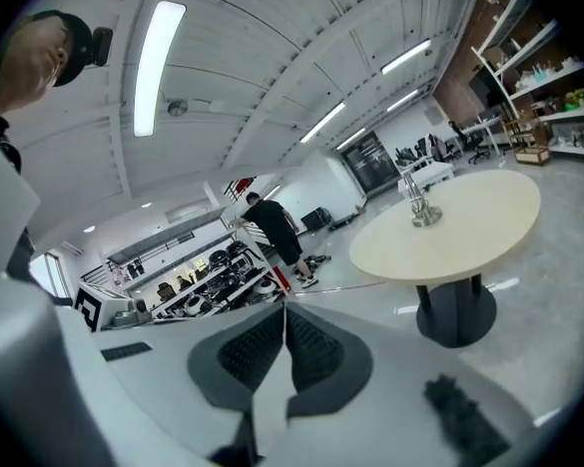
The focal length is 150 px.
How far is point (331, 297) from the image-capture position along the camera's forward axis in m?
1.763

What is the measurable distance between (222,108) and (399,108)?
6.057 metres

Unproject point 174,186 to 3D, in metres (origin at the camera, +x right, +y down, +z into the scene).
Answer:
(-2.138, -0.851, 2.226)

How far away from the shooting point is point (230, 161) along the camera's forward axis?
2.788m

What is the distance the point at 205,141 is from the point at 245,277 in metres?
2.315

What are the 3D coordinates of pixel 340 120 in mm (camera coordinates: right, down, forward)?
(1508, -3428, 3787)

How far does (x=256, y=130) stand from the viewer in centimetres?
217.9

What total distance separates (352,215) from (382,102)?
404.6 cm

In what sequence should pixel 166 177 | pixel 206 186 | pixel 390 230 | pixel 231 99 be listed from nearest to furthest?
pixel 390 230
pixel 231 99
pixel 166 177
pixel 206 186

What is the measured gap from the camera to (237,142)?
243.8cm

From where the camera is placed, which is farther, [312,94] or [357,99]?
[357,99]

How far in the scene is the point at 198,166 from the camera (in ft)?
8.027

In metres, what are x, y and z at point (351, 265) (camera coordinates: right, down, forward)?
(0.933, 0.509, 2.239)

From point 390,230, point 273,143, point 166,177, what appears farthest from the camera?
point 273,143

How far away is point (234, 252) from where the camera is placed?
2.269m

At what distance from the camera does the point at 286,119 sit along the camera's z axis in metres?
2.441

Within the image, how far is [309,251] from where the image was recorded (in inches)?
168.61

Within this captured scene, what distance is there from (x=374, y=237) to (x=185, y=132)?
2.551 m

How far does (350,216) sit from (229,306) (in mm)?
4546

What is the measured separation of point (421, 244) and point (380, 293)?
1.108m

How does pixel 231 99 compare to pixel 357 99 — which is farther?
pixel 357 99

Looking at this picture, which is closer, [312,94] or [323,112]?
[312,94]

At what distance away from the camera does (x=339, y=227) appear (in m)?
5.136
